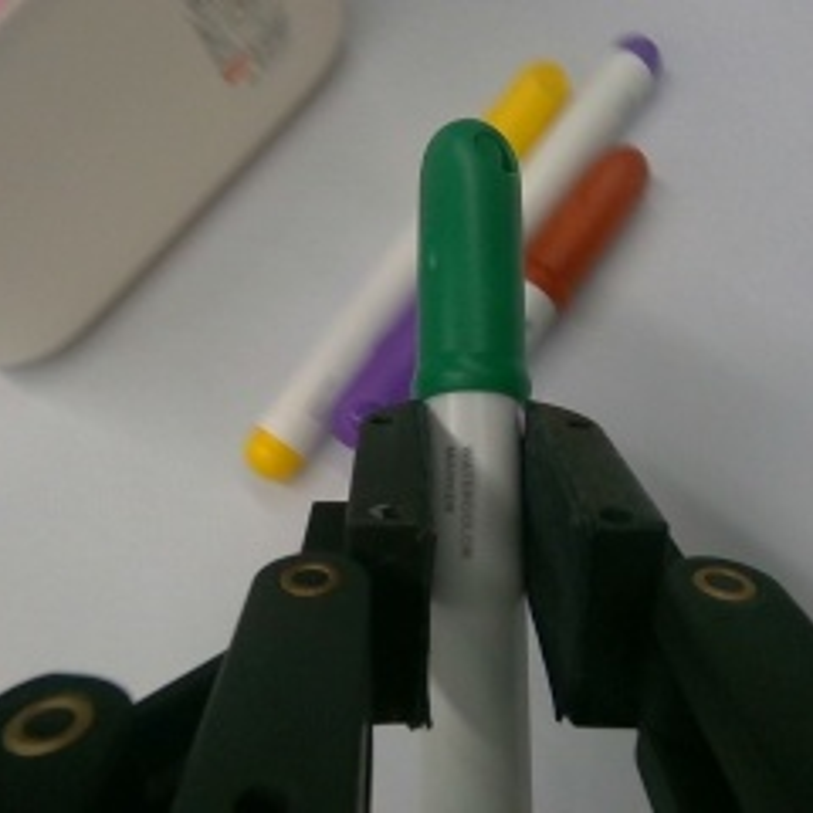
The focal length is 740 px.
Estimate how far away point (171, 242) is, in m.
0.229
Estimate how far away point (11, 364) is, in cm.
21.1
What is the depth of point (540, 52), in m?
0.220
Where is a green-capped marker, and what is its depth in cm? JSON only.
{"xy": [472, 340], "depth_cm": 10.6}
